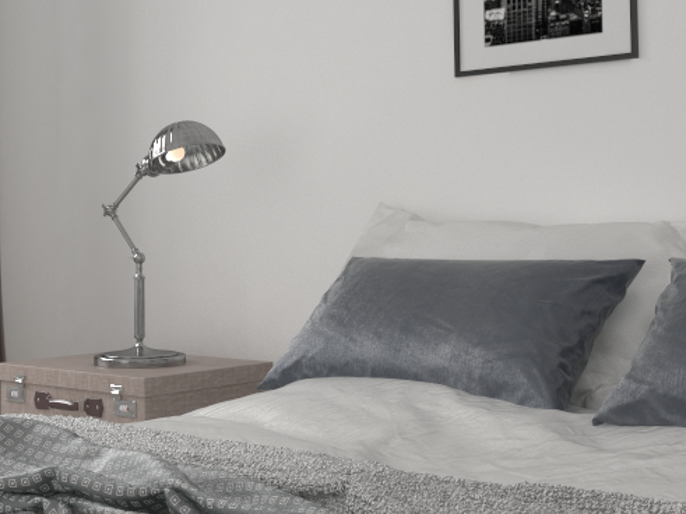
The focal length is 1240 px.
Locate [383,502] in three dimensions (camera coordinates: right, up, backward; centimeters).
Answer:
(5, -32, -164)

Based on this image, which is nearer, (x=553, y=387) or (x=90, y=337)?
(x=553, y=387)

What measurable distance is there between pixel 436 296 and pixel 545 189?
0.64 metres

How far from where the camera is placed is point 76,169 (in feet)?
14.9

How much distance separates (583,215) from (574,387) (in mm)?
643

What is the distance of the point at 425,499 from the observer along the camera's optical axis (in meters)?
1.72

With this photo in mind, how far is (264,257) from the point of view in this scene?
3967 mm

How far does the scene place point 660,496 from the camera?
1.76 m

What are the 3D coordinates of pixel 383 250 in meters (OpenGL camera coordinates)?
(0.11, 0.02, -3.31)

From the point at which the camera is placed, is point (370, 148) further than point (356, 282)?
Yes

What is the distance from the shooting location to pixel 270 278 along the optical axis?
13.0 feet

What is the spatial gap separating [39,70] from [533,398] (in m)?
2.68

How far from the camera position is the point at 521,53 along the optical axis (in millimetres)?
3357

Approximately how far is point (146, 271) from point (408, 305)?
5.46 feet

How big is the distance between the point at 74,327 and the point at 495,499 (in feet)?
10.3

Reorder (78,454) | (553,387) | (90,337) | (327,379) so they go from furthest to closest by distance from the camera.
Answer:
(90,337)
(327,379)
(553,387)
(78,454)

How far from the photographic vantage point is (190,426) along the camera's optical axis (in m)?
2.44

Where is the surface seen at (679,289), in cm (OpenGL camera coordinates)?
(68, -6, -257)

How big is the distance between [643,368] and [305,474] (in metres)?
0.89

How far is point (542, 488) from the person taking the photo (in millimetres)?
1742

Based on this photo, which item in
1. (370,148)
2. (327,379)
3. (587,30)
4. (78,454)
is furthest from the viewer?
(370,148)

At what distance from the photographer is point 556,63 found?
3.28m

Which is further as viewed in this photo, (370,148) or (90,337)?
(90,337)
